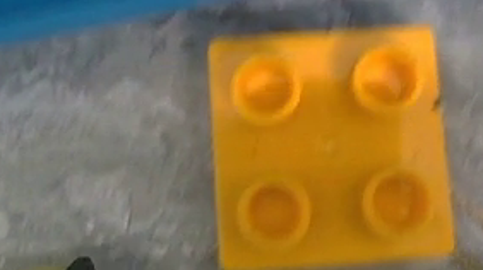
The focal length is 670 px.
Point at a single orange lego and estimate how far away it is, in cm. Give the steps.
Pixel: (331, 147)
Endpoints: (322, 31), (338, 265)
Apparent span = sqrt((338 - 322)^2 + (265 - 31)^2) = 235 px
Real span: about 3.1 cm
Depth = focal length * real span / apparent span = 670 * 3.1 / 235 = 8.8 cm
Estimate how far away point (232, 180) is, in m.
0.090
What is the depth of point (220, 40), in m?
0.103
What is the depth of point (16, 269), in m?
0.097
